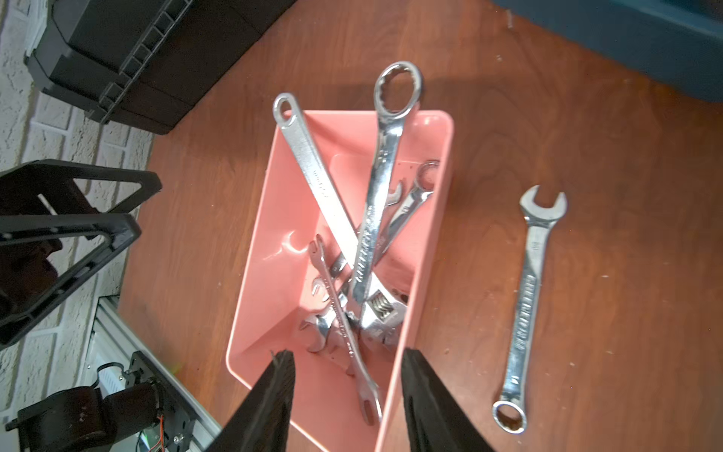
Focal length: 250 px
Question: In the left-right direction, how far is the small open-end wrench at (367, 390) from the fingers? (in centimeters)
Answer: Probably 1.2 centimeters right.

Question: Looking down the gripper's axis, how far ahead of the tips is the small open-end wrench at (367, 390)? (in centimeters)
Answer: It's 6.9 centimeters.

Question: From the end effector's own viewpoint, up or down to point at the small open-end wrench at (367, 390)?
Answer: The gripper should go down.

